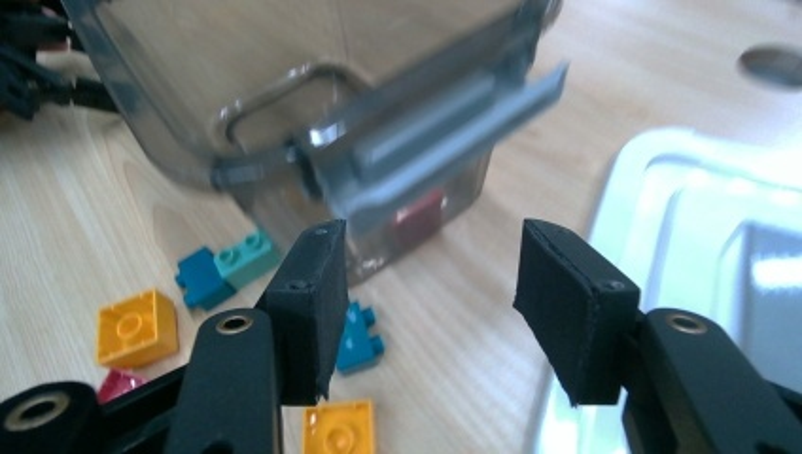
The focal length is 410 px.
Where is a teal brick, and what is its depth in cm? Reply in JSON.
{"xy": [248, 260], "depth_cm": 22.8}
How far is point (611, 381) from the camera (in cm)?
7.3
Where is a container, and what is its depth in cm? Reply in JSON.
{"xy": [235, 103], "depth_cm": 33.3}
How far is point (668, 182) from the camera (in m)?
0.239
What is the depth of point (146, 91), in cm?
13.8
